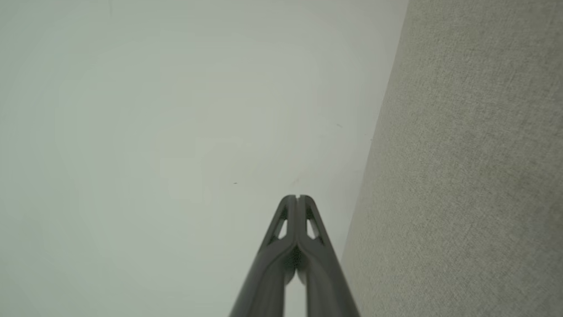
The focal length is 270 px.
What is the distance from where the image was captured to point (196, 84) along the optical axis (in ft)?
1.70

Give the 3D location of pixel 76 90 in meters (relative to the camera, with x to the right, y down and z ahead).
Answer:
(-0.376, -0.124, 0.518)

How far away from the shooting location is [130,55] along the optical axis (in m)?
0.50

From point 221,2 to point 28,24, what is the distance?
332 mm

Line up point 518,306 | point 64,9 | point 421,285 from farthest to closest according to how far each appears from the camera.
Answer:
point 64,9
point 421,285
point 518,306

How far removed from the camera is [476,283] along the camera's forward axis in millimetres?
155

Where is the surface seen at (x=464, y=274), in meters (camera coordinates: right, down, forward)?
(0.118, 0.075, 0.166)

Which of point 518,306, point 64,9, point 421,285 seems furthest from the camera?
point 64,9

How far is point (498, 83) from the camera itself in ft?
0.52

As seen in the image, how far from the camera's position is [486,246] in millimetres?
150

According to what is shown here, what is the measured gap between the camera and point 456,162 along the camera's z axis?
18.7 centimetres

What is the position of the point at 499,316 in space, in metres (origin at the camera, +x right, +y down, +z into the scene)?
(0.119, 0.086, 0.136)

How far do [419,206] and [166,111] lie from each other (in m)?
0.47

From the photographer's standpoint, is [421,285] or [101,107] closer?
[421,285]

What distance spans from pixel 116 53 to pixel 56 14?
109 millimetres

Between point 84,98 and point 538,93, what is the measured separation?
63.9 centimetres

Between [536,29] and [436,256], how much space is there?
0.16 m

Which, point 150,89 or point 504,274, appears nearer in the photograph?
point 504,274

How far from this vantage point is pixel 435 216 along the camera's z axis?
20.2 centimetres

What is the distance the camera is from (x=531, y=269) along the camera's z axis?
0.12 meters

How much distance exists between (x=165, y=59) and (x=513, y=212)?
53.7 centimetres

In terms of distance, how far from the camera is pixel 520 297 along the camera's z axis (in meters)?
0.12
